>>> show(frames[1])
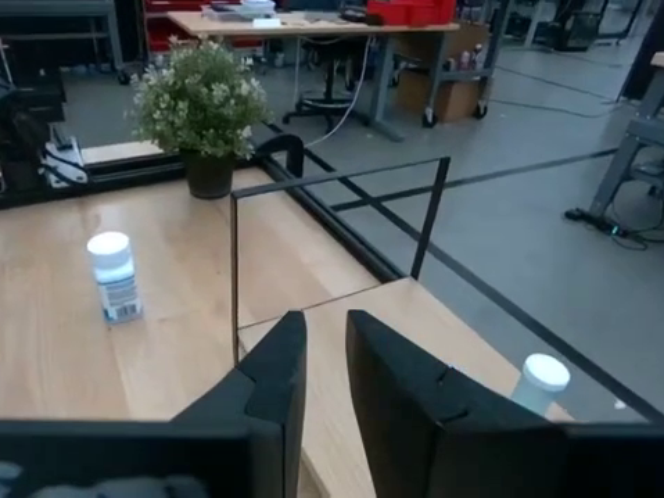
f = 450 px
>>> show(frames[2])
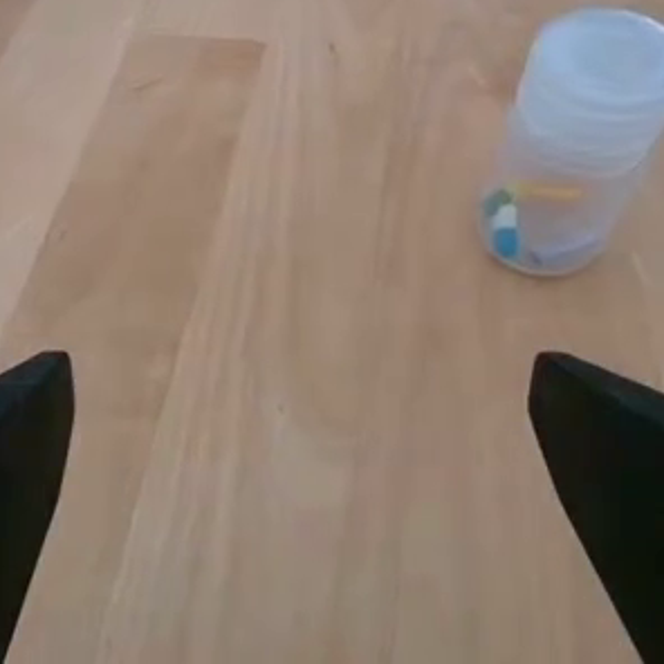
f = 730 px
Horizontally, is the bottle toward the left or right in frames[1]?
left

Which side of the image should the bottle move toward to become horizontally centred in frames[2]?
left

